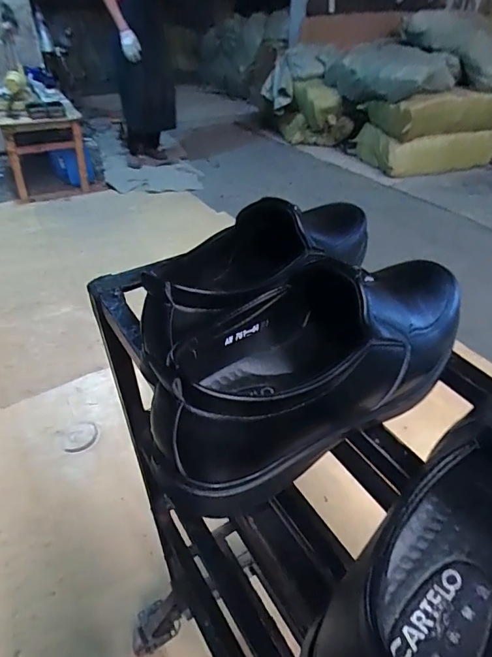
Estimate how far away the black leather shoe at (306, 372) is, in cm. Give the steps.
Opposite edges: (162, 469), (458, 282)
Physical span parallel to the image plane ≈ 24.0 cm
Apparent span = √((458 − 162)² + (469 − 282)²) = 350 px
Focal length ≈ 440 px
Distance from the camera = focal length × physical span / apparent span = 440 × 24.0 / 350 = 30.2 cm
